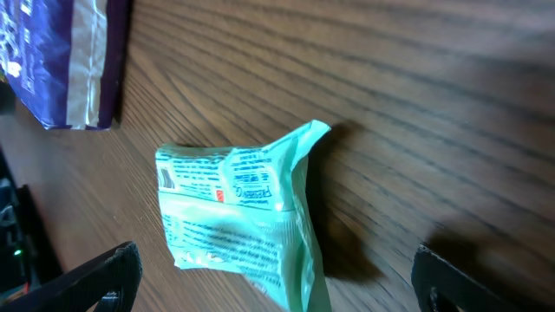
<question>If the purple packet at (62,35) were nudged slightly to the right in the image, would the gap between it and the teal packet at (239,230) in the photo shrink?</question>
<answer>yes</answer>
<question>Would a block dropped immediately to the image-right of the purple packet at (62,35) crowd the space between the purple packet at (62,35) and the teal packet at (239,230)?</question>
<answer>yes</answer>
<question>Moving your eyes downward from the top of the picture, which do you hit first: the purple packet at (62,35) or the teal packet at (239,230)?</question>
<answer>the purple packet</answer>
